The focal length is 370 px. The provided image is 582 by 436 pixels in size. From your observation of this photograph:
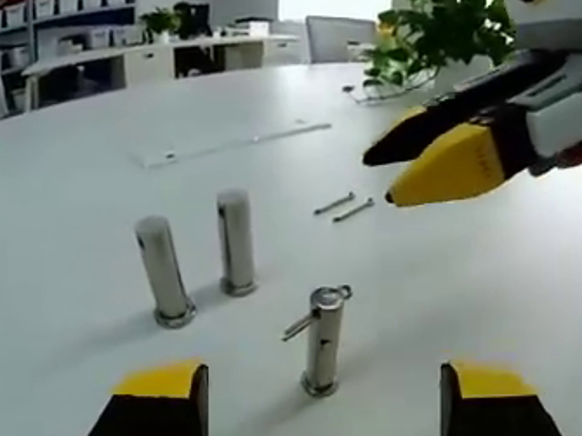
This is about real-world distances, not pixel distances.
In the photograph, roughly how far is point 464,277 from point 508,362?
0.082 metres

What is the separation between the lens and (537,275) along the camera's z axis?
0.243 meters

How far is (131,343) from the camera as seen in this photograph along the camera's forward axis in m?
0.194

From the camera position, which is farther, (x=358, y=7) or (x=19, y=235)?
(x=358, y=7)

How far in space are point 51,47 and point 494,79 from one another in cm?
537.6

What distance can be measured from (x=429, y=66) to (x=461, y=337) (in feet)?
2.200

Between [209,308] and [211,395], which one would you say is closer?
[211,395]

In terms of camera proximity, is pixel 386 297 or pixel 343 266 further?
pixel 343 266

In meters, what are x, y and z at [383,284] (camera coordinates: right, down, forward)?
(0.063, 0.046, 0.245)

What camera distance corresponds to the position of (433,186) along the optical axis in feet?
0.489

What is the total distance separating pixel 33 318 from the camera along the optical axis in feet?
0.652

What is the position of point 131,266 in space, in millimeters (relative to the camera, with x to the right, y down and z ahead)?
(-119, 37, 255)

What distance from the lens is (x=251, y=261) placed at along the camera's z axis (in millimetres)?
230

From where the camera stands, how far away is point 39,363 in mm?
169

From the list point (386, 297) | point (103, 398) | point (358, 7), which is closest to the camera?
point (103, 398)

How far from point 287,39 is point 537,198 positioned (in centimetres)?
329.7

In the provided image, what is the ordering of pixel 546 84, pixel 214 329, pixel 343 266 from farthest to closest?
pixel 343 266 > pixel 214 329 > pixel 546 84

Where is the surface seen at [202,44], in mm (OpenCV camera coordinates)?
(-814, -1540, 2969)

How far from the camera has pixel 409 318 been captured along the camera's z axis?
215 millimetres

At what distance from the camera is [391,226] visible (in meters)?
0.307

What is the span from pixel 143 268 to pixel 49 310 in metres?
0.079

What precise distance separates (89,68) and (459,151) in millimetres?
4490

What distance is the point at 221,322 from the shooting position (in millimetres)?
213
